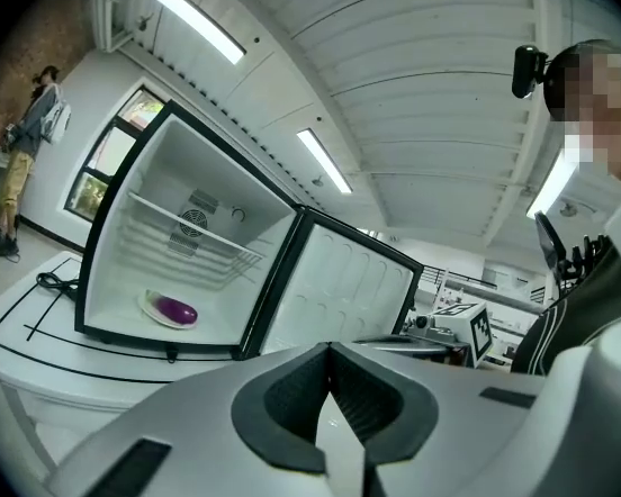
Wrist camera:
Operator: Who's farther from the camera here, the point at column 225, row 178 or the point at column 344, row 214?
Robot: The point at column 344, row 214
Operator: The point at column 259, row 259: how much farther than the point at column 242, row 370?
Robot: Approx. 44 cm
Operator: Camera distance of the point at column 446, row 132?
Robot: Approx. 128 cm
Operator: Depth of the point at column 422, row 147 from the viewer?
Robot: Approx. 164 cm
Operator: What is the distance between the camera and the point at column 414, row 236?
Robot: Approx. 314 cm
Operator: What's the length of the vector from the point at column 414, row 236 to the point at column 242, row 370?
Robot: Approx. 378 cm
